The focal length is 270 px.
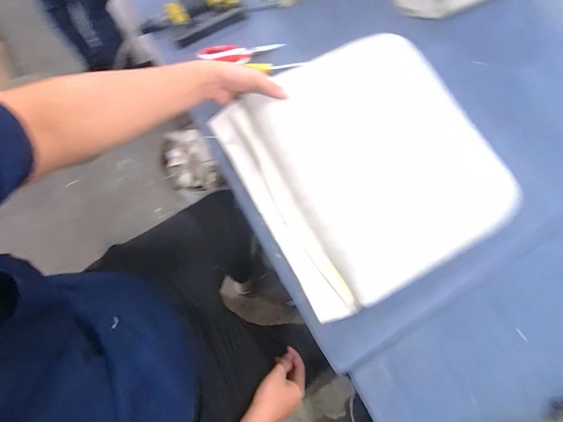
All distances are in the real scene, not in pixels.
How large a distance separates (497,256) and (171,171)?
0.986 m

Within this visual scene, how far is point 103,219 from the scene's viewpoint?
4.520 feet

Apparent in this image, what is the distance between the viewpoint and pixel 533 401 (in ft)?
1.490

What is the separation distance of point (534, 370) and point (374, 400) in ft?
0.943

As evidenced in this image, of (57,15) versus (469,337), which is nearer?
(469,337)

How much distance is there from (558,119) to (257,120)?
0.672m

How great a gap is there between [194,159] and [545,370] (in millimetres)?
1071

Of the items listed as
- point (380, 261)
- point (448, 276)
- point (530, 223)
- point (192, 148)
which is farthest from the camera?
point (192, 148)

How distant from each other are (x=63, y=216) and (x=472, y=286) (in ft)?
5.332

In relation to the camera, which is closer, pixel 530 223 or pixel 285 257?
pixel 285 257

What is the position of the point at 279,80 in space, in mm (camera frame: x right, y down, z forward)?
(-4, -248, 520)

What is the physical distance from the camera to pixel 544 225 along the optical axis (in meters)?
0.572

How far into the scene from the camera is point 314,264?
1.617ft

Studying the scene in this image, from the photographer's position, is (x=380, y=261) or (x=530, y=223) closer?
(x=380, y=261)

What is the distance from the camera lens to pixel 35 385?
0.718 ft

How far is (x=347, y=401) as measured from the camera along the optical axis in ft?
3.743

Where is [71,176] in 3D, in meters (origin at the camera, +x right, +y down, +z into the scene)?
(-1.031, -0.168, 1.347)

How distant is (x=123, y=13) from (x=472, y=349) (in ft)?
4.212

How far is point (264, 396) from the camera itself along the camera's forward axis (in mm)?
500

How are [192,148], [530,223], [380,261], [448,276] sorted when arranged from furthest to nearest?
[192,148]
[530,223]
[448,276]
[380,261]

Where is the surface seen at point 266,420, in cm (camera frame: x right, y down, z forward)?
(-2.6, 36.1, 47.3)

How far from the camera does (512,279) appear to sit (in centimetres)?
52.9

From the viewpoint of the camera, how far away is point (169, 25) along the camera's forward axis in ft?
2.139
